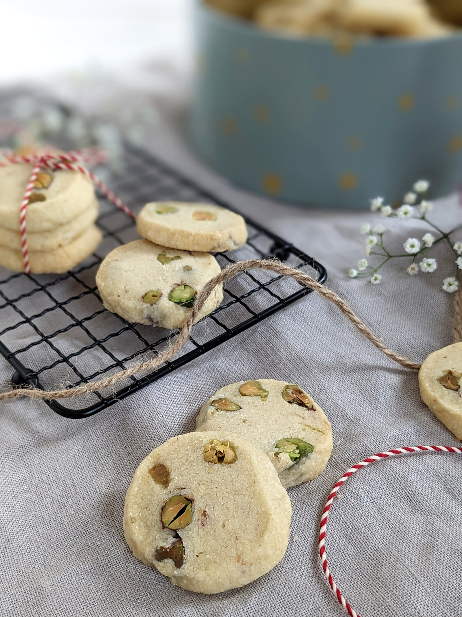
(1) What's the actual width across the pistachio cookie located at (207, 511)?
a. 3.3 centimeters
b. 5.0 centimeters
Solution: b
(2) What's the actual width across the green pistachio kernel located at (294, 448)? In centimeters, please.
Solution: 0.8 centimeters
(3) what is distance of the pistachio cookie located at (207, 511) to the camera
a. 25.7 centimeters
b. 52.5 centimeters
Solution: a
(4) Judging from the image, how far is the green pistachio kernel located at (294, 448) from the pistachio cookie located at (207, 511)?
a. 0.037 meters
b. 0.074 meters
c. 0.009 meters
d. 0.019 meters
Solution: a
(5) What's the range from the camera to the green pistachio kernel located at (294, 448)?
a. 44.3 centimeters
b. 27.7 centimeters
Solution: b
